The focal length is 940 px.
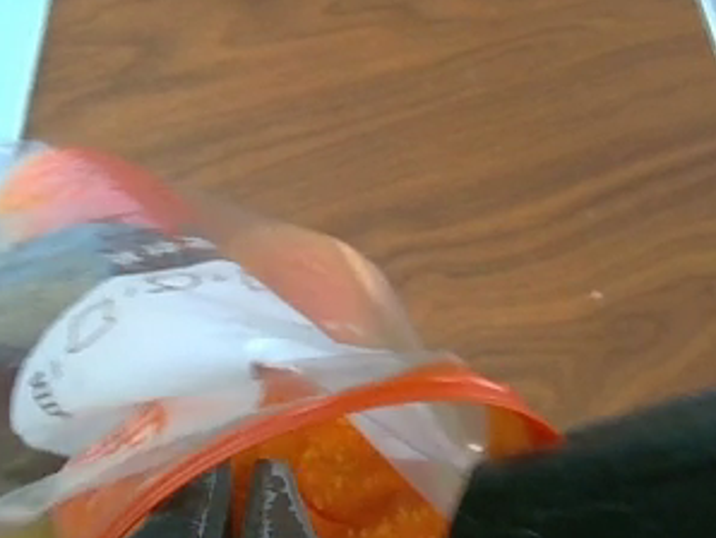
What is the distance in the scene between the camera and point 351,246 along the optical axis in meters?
0.41

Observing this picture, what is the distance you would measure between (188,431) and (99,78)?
10.28 inches

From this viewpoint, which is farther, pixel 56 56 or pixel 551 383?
pixel 551 383

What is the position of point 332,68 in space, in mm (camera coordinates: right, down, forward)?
(-12, -89, 423)

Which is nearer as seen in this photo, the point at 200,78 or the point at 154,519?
the point at 154,519

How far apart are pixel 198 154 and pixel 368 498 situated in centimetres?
25.5

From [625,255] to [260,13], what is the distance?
0.722 feet

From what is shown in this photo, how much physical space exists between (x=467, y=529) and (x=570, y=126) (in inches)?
15.70

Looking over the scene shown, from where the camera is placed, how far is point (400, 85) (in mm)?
440

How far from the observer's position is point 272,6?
41.5 centimetres

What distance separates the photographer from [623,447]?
0.342 ft

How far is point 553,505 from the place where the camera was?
0.11 metres

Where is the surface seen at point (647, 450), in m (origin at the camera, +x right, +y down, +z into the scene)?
(0.031, 0.020, 0.102)

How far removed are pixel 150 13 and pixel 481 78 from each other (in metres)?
0.17

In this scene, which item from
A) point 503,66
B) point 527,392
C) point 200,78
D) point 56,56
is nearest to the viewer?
point 56,56

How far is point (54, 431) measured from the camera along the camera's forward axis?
16.5cm

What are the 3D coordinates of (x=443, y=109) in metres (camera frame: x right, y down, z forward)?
(0.039, -0.074, 0.449)

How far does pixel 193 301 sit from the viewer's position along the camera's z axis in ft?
0.57

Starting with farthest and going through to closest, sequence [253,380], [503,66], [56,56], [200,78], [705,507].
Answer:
[503,66] → [200,78] → [56,56] → [253,380] → [705,507]

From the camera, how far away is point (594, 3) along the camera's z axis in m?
0.51

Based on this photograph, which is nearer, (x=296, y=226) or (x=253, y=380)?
(x=253, y=380)

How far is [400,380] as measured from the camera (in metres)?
0.13

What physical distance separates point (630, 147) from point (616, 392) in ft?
0.43
